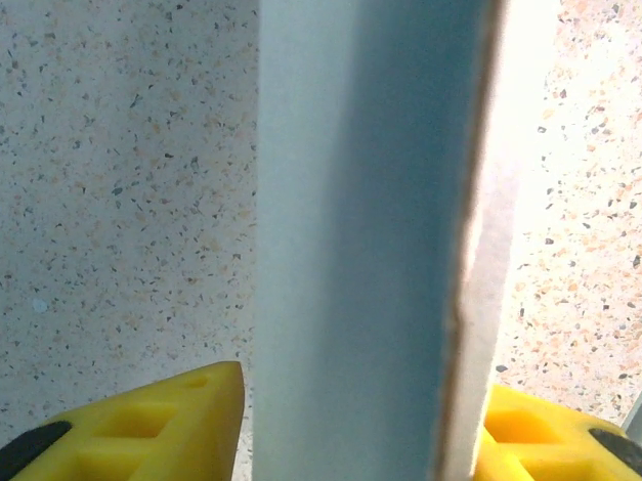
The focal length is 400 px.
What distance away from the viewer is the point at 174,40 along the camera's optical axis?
0.162m

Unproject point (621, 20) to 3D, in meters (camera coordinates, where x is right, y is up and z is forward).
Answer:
(0.113, 0.083, 0.149)

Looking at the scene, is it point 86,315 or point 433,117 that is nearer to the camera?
point 433,117

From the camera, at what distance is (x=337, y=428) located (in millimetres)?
67

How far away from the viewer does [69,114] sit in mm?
172

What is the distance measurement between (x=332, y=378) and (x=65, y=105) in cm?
17.5

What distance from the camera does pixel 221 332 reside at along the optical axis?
7.44 inches

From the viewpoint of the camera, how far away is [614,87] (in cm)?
15.4

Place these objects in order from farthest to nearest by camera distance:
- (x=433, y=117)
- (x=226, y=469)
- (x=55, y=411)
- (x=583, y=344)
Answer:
(x=55, y=411)
(x=583, y=344)
(x=226, y=469)
(x=433, y=117)

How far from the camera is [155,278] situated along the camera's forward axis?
0.186m

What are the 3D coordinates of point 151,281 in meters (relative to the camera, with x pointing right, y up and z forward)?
(-0.079, -0.019, 0.186)

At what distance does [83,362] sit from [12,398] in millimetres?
47

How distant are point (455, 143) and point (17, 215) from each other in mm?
208

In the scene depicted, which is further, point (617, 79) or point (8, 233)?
point (8, 233)

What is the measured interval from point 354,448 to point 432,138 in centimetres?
5.1

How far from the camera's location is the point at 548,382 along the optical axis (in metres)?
0.182

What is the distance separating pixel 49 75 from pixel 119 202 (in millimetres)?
60

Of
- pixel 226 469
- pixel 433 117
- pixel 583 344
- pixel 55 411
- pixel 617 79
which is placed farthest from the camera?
pixel 55 411

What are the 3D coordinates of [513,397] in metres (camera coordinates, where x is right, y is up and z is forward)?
(0.035, -0.029, 0.072)

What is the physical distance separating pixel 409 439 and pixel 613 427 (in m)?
0.034

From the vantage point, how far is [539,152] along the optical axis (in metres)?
0.161

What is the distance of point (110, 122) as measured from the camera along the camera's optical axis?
17.1 centimetres
